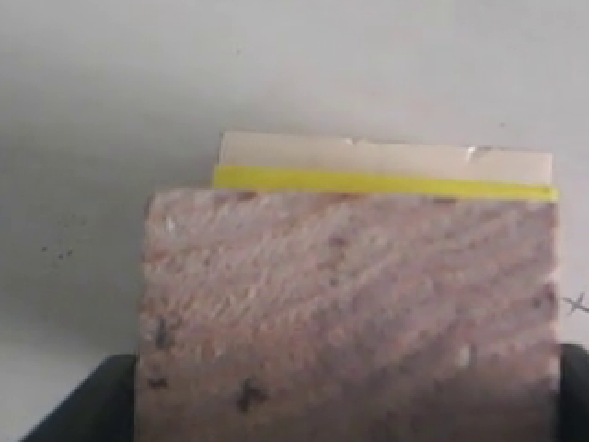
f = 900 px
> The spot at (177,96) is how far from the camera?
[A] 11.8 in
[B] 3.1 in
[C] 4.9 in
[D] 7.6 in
A
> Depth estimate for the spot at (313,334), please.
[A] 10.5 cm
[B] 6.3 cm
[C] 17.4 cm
A
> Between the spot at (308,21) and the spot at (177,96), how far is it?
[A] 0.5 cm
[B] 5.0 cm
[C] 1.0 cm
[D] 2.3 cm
B
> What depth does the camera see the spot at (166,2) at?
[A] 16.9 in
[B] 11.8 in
B
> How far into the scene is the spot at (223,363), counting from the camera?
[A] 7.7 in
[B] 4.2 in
B
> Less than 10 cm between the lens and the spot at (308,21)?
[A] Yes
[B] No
B
